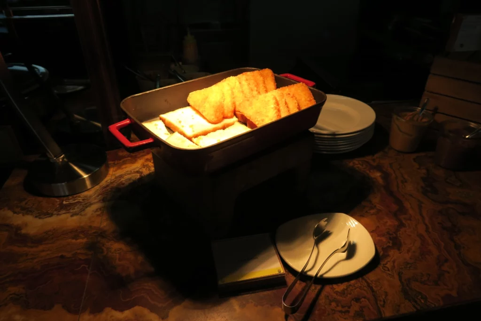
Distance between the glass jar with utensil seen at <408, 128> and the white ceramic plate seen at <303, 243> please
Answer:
41.2 cm
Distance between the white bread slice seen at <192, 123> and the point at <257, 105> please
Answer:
11.9 cm
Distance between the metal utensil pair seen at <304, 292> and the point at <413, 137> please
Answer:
48.7 cm
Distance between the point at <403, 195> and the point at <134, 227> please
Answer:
52.6 cm
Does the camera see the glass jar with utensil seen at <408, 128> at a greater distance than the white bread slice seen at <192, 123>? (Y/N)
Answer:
Y
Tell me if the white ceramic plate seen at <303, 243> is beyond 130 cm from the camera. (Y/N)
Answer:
N
